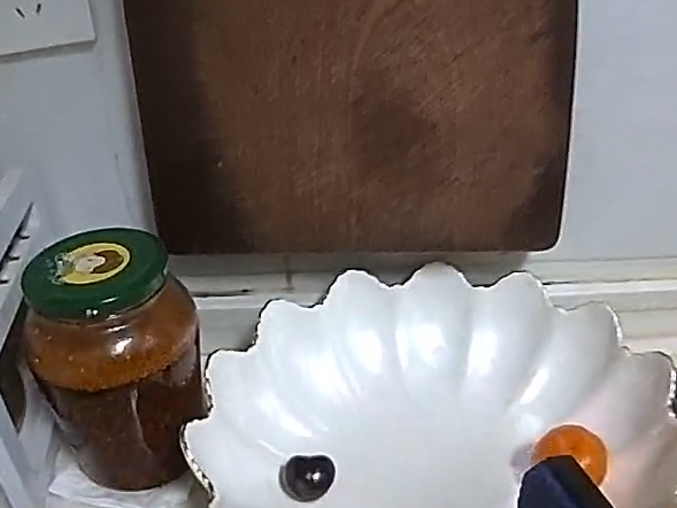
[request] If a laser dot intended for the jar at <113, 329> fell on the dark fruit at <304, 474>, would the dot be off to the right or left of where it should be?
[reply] right
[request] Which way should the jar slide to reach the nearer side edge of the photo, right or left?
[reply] left
